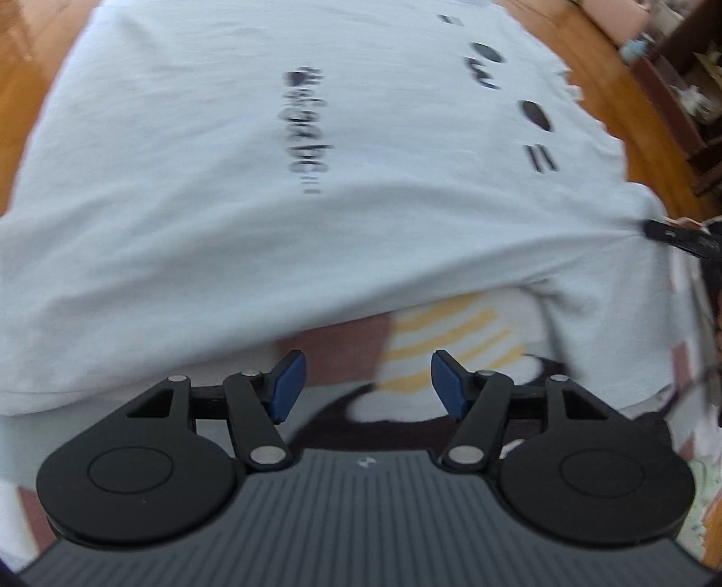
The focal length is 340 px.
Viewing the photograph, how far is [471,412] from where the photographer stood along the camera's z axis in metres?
0.08

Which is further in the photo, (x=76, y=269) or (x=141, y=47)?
(x=141, y=47)

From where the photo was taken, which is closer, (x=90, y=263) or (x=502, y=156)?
(x=90, y=263)

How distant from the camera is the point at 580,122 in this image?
0.34 metres

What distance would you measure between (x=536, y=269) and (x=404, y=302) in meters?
0.11

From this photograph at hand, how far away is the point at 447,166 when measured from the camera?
234mm

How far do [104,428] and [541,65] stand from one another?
0.58 meters

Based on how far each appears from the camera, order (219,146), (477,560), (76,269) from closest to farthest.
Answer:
1. (477,560)
2. (76,269)
3. (219,146)

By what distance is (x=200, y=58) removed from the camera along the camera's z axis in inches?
8.18

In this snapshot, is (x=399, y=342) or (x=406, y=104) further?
(x=406, y=104)

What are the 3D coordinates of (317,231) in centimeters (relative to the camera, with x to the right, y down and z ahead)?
(-2.6, -3.2, 18.9)

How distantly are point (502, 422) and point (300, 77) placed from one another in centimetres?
26.3

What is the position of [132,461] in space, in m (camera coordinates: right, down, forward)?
(-0.048, 0.036, 0.051)

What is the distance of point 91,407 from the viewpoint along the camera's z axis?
12.8 centimetres

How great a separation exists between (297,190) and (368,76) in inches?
5.42

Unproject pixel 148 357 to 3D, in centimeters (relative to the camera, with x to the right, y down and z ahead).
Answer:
(-10.8, 3.5, 14.2)

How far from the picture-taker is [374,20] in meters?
0.28

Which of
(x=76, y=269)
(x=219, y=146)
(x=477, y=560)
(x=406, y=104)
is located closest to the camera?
(x=477, y=560)

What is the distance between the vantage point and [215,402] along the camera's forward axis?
0.287 feet

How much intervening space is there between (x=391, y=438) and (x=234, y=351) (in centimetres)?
9.5

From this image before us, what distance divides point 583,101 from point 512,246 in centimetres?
37.6

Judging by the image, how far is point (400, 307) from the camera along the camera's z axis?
19.1cm

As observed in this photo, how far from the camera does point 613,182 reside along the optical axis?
30.9cm
